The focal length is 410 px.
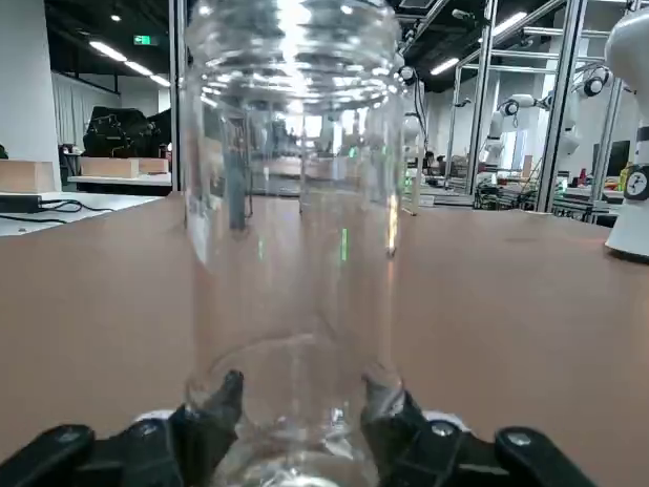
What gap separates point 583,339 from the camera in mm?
328

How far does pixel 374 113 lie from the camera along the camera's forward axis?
3.54 inches

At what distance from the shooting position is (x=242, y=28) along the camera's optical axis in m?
0.084

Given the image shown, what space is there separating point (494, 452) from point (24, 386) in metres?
0.246

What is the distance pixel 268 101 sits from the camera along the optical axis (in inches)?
3.38

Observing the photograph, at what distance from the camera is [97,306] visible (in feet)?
1.127

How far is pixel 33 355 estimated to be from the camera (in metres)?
0.258

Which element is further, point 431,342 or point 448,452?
point 431,342

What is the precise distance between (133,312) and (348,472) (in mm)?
287

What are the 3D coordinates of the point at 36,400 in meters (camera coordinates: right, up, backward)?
(-0.152, -0.083, -0.213)

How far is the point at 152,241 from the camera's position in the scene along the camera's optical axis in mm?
606

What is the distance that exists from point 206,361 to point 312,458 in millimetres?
35

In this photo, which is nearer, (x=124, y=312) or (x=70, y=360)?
(x=70, y=360)

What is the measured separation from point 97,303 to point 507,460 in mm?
354

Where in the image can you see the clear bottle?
(295, 205)

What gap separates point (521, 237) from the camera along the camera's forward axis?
0.828m

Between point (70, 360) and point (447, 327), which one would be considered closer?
point (70, 360)

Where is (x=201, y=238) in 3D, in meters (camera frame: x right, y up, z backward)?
(-0.028, 0.001, -0.094)
